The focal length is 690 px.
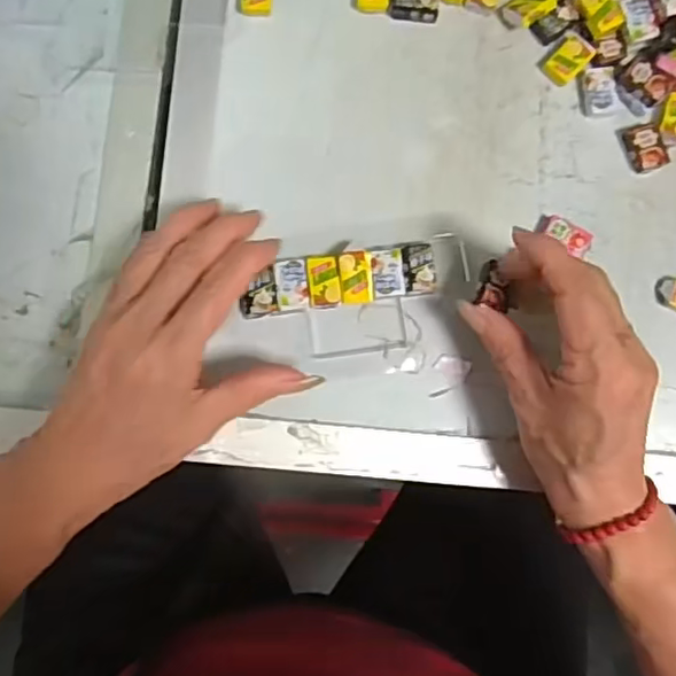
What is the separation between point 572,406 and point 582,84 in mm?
190

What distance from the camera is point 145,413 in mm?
292

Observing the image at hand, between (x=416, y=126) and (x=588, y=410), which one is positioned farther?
(x=416, y=126)

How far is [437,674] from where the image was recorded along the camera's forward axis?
0.39 m

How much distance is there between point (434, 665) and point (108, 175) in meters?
0.32

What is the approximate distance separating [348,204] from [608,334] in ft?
0.50

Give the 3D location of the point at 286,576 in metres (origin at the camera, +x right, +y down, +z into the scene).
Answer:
(-0.040, 0.182, 0.540)

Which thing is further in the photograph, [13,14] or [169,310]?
[13,14]

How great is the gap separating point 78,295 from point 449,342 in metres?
0.20

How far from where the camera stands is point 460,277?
362 mm

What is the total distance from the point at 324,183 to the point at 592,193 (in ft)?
0.48

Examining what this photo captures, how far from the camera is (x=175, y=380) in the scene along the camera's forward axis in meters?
0.29

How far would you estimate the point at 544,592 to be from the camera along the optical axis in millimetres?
485

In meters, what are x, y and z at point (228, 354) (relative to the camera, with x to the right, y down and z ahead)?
(-0.057, 0.008, 0.359)

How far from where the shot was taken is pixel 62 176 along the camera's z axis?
0.36 meters

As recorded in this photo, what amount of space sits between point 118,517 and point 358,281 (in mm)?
270

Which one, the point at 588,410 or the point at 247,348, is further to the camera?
the point at 247,348

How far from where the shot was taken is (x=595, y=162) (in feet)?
1.24

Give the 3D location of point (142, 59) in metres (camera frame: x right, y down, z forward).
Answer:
(-0.108, -0.154, 0.366)

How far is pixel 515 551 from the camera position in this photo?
19.22 inches

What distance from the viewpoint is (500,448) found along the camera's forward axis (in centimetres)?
35.9
